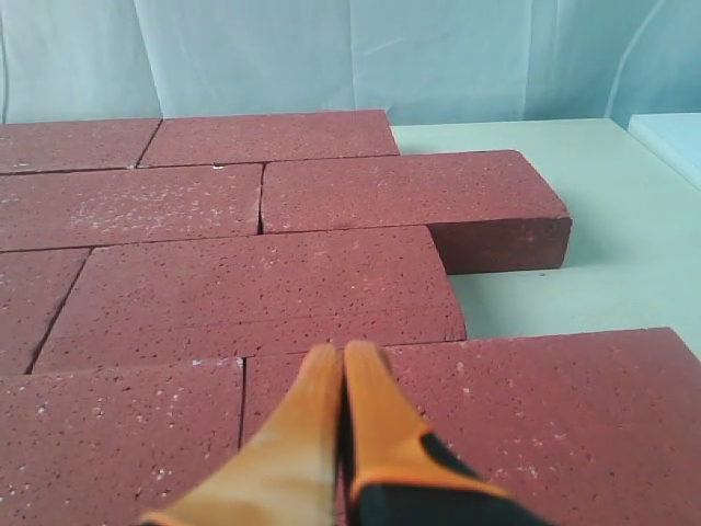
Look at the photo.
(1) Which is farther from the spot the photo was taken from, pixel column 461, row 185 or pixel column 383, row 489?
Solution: Pixel column 461, row 185.
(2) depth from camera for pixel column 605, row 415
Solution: ~258 mm.
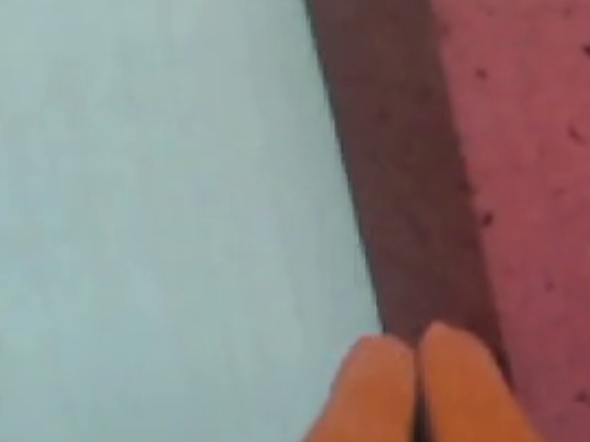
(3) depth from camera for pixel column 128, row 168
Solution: ~150 mm.
